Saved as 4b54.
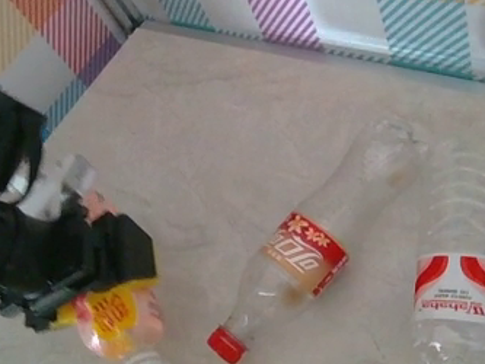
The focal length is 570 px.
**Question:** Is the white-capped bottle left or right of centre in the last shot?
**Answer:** right

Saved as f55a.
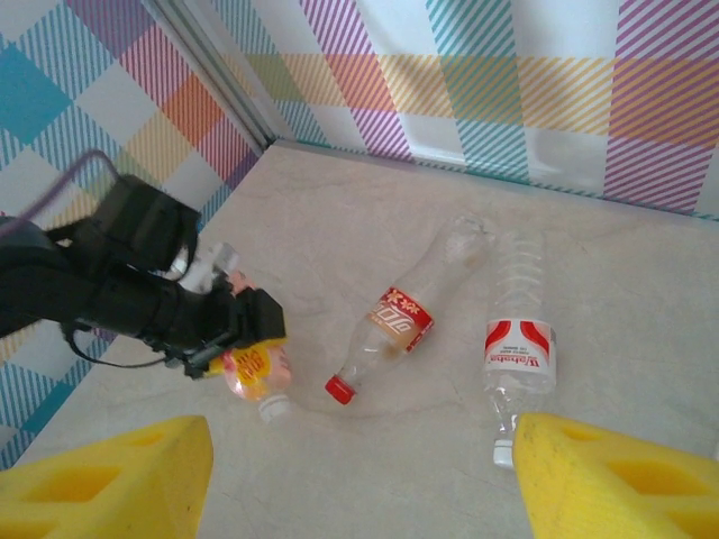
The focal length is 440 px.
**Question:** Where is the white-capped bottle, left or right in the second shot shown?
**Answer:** right

